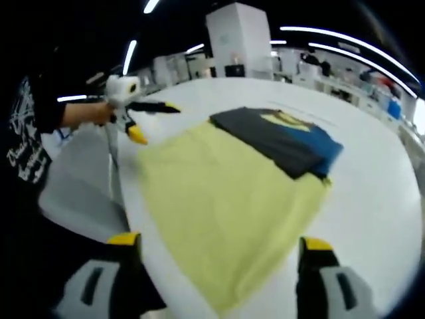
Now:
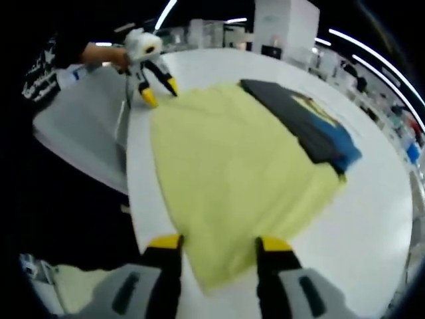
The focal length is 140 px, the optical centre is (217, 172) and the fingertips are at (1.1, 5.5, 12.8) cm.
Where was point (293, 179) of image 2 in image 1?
[276, 202]
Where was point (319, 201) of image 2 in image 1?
[306, 214]
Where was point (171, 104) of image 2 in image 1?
[151, 159]
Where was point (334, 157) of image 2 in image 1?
[313, 164]
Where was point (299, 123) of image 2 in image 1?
[273, 143]
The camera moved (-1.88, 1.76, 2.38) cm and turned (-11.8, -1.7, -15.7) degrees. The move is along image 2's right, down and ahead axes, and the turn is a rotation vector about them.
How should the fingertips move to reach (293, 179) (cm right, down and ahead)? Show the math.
Match in image 1: (276, 202)
Lens distortion: too large to triangulate
Depth by eye ~ 15.6 cm
Right of the camera ~ 9.5 cm
Down from the camera ~ 0.8 cm
Offset = (right, down, depth) - fingertips = (9.5, 0.8, 15.6) - (1.1, 5.5, 12.8) = (8.4, -4.7, 2.8) cm
If I closed now, would that point be between the fingertips? no
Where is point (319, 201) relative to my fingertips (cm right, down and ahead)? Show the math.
Match in image 1: (306, 214)
Lens distortion: too large to triangulate
Depth by eye ~ 13.6 cm
Right of the camera ~ 12.5 cm
Down from the camera ~ 3.6 cm
Offset = (right, down, depth) - fingertips = (12.5, 3.6, 13.6) - (1.1, 5.5, 12.8) = (11.4, -1.9, 0.8) cm
If I closed now, would that point be between the fingertips? no
